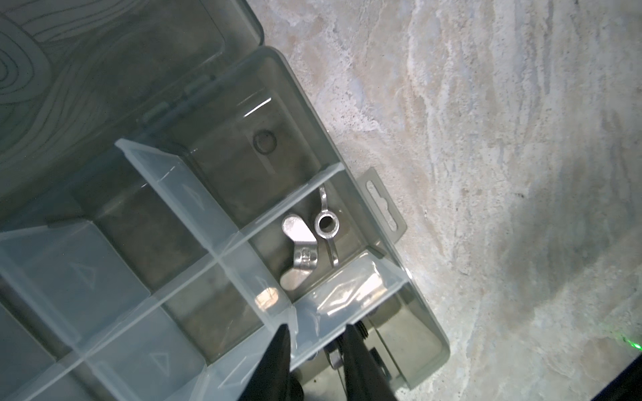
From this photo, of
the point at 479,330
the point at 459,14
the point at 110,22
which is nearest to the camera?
the point at 110,22

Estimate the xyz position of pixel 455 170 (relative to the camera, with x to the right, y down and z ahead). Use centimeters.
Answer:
(11.2, -2.7, 18.1)

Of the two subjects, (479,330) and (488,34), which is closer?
(488,34)

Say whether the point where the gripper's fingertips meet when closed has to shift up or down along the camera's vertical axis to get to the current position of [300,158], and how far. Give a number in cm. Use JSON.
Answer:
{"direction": "up", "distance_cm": 8.2}

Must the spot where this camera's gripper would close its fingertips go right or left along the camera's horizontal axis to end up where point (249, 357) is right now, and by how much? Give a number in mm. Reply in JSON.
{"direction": "left", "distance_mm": 41}

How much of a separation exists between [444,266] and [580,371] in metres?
0.185

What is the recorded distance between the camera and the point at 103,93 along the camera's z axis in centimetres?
14.2

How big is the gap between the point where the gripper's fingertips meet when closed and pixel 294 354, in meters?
0.033

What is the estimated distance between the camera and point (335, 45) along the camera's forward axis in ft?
0.523

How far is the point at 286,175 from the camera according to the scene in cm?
16.1

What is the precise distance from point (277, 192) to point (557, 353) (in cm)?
29.5

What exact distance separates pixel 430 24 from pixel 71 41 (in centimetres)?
23.8

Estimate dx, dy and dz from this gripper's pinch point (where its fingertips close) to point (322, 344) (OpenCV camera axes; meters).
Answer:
(0.004, 0.015, 0.021)

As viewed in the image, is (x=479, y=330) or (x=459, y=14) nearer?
(x=459, y=14)

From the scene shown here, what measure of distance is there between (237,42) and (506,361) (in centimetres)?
33.0

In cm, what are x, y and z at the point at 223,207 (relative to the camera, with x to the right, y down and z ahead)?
(-6.4, 0.1, 15.7)

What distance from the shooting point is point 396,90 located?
16.8cm

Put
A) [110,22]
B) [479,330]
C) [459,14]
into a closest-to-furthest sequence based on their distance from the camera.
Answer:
[110,22] < [459,14] < [479,330]

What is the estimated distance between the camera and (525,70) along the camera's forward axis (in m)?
0.181

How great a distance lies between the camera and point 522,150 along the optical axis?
18.7cm

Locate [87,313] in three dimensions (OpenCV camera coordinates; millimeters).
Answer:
(-113, 49, 111)

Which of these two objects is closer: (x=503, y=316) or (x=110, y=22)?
(x=110, y=22)

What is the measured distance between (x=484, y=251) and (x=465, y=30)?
16.4cm

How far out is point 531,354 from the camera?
0.683 ft

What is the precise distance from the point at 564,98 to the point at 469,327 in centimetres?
19.8

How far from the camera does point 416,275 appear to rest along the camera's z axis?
185 mm

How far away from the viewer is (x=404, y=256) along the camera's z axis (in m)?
0.182
